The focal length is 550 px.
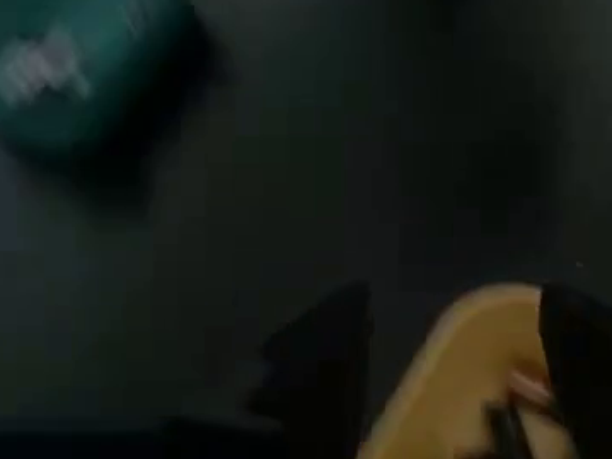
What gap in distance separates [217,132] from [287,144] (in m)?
0.042

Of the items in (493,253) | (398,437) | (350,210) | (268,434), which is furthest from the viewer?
(350,210)

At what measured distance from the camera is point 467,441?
21.4 centimetres

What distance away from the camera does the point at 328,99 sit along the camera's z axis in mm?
313

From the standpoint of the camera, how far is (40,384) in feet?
0.906

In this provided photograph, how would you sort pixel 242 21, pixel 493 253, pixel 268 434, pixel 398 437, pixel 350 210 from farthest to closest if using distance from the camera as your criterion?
pixel 242 21
pixel 350 210
pixel 493 253
pixel 398 437
pixel 268 434

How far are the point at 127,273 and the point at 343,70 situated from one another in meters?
0.160

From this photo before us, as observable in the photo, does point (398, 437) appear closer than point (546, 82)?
Yes

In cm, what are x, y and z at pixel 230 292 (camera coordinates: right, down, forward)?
(-3.4, 3.0, 27.5)

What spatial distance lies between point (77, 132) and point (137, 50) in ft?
0.199

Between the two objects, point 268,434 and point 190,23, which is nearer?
point 268,434

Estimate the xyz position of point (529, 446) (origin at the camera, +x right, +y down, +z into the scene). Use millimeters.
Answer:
(86, 84, 205)

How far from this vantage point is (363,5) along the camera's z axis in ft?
1.112

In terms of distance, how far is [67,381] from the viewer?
274mm

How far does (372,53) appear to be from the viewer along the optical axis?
0.321 metres

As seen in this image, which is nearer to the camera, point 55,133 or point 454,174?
point 454,174

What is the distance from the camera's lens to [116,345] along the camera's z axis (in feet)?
0.906

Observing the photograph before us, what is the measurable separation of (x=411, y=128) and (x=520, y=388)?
0.145 m

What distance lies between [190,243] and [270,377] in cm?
22.8

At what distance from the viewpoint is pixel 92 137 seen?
33.6cm

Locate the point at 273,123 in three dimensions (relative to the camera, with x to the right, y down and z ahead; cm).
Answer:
(-1.7, -5.9, 31.3)

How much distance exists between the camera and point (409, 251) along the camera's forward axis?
0.262 m

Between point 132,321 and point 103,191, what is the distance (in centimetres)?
7.9
